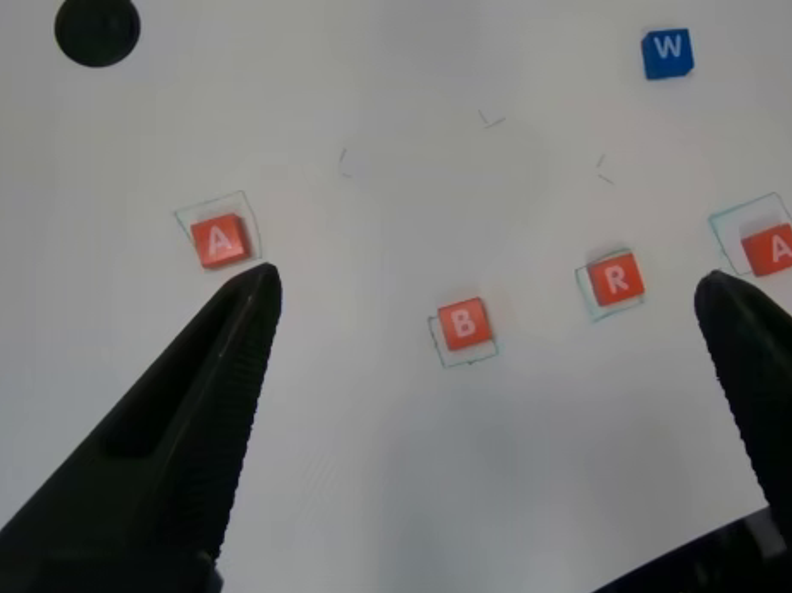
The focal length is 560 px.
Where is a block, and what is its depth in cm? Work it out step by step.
Pixel: (772, 249)
Edges: (765, 229), (780, 269)
Size in pixels = √((780 − 765)² + (269 − 229)²) = 43 px
Real size ≈ 3.0 cm
Distance = focal length × real size / size in pixels = 560 × 3.0 / 43 = 39.1 cm
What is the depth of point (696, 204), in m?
0.398
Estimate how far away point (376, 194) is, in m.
0.387
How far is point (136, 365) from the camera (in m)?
0.371
